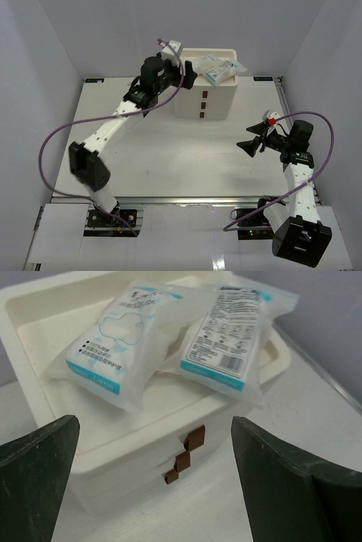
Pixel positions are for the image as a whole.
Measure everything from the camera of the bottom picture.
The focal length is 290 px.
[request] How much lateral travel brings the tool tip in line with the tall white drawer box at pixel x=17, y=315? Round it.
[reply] Centering the tool tip on the tall white drawer box at pixel x=17, y=315 calls for a sideways translation of 14 cm to the left.
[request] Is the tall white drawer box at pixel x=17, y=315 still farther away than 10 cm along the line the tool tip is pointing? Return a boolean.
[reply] True
